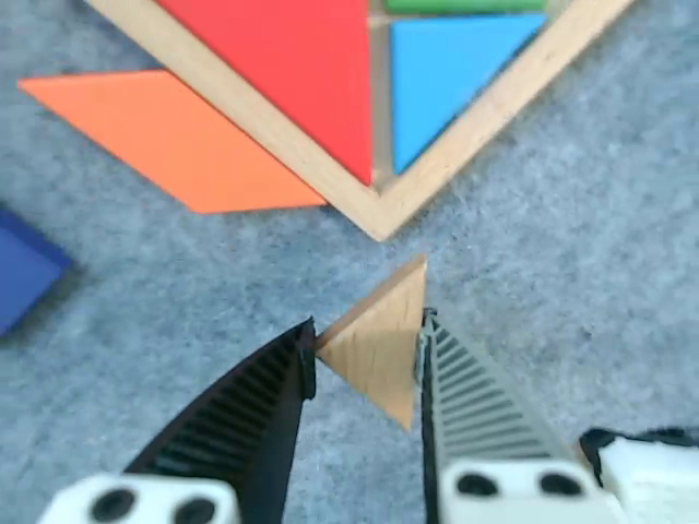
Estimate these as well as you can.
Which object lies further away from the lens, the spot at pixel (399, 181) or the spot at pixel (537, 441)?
The spot at pixel (399, 181).
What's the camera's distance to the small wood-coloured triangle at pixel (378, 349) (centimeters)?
12 cm.
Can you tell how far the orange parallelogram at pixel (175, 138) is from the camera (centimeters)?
12 cm.
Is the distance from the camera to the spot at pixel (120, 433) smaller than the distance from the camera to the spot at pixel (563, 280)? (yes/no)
No.
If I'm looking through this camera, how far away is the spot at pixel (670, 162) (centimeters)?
13 cm.
